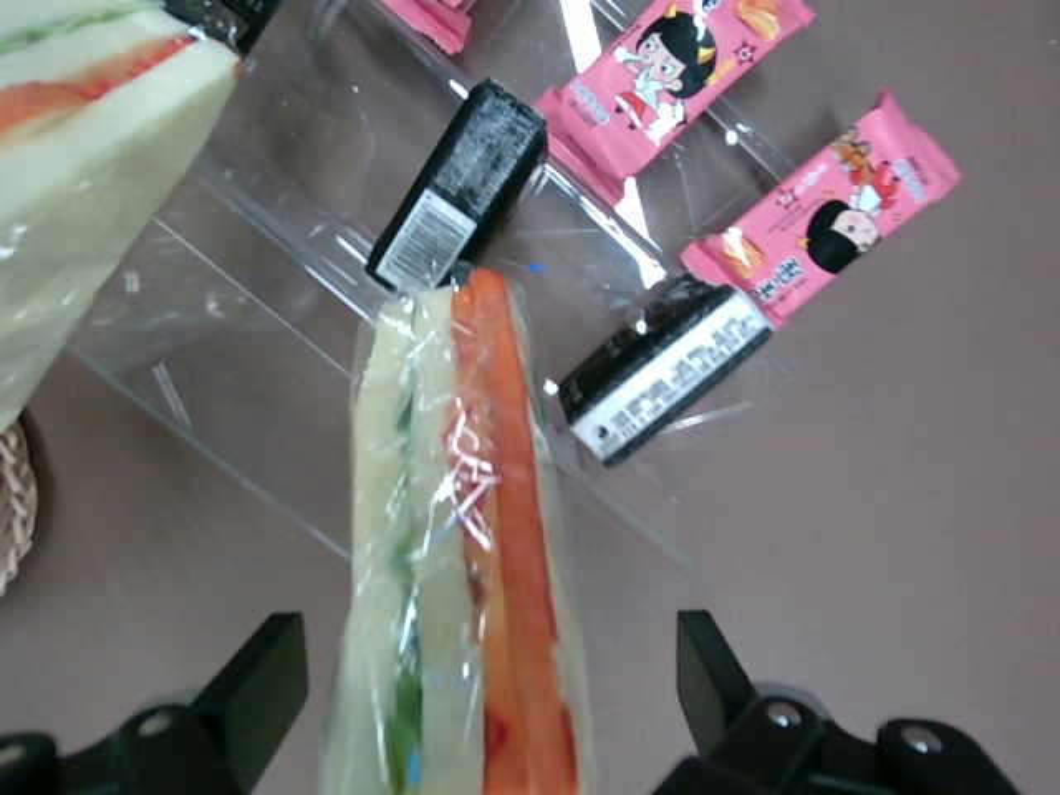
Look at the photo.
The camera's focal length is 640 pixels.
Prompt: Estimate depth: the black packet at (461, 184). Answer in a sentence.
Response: The camera sees the black packet at (461, 184) at a depth of 0.203 metres.

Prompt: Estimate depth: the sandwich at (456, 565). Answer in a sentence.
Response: The camera sees the sandwich at (456, 565) at a depth of 0.147 metres.

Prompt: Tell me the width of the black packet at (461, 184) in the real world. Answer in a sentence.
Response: A grasp on the black packet at (461, 184) requires a jaw opening of about 0.029 metres.

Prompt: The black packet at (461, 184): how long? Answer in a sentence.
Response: Measured end to end, the black packet at (461, 184) is approximately 0.072 metres.

